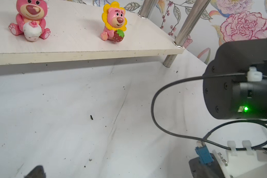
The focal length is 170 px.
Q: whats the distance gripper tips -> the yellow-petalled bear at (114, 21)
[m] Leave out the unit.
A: 0.262
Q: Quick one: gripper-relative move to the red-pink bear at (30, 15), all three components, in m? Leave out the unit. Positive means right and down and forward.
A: -0.114, -0.054, 0.173
